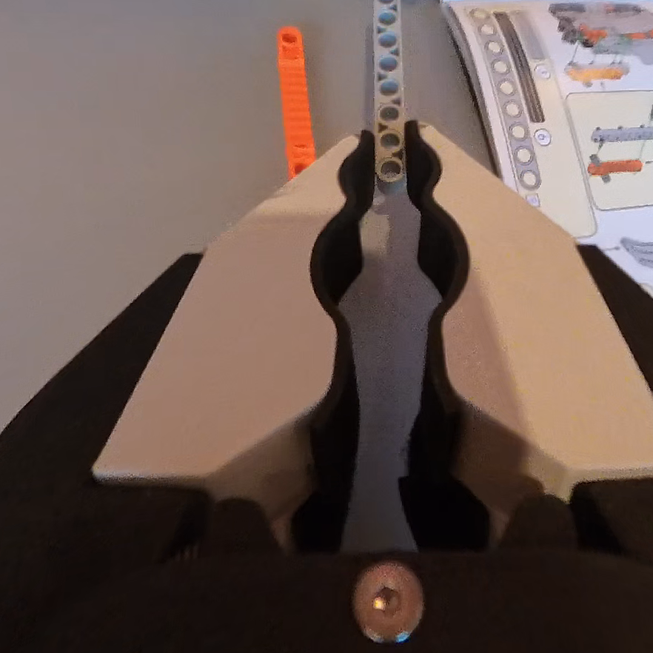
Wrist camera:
Question: the depth at the gray beam at pixel (387, 61), in cm? Round it. Reply in plain English.
Answer: The camera is 15 centimeters from the gray beam at pixel (387, 61).

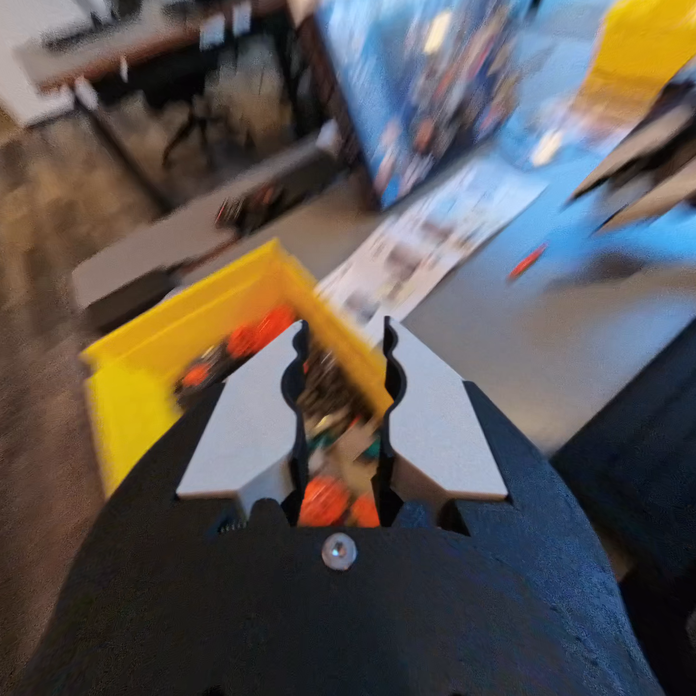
Question: the depth at the yellow bin at pixel (124, 395), in cm? Round it. Reply in plain English.
Answer: The camera is 28 centimeters from the yellow bin at pixel (124, 395).

